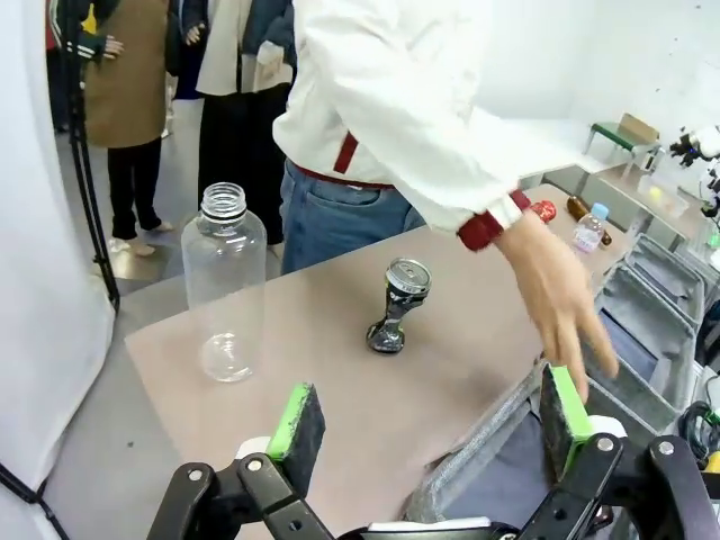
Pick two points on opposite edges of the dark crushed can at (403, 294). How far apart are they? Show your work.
Actual size ≈ 12.9 cm
Endpoints: (385, 353), (414, 260)
Size in the image = sqrt((414 - 385)^2 + (353 - 260)^2) = 97 px
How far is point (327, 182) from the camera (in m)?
0.719
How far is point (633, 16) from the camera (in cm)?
212.5
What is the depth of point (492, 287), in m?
0.698
